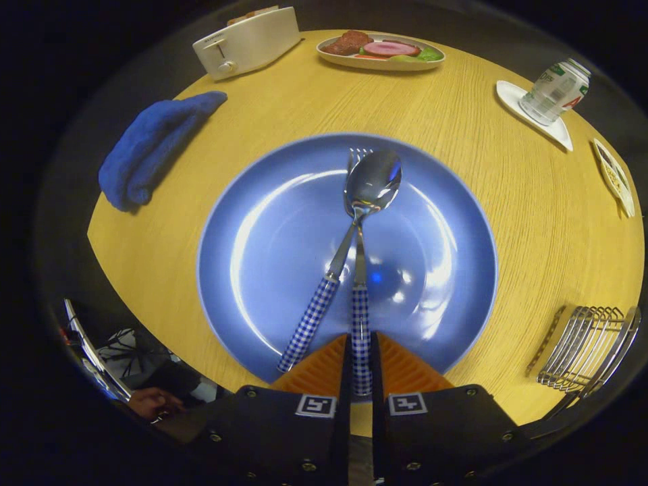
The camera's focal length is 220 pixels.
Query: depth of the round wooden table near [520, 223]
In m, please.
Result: 0.139
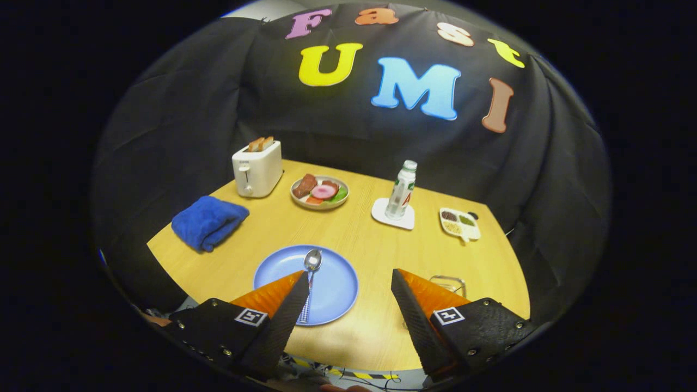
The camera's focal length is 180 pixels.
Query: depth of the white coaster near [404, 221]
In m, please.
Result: 0.538
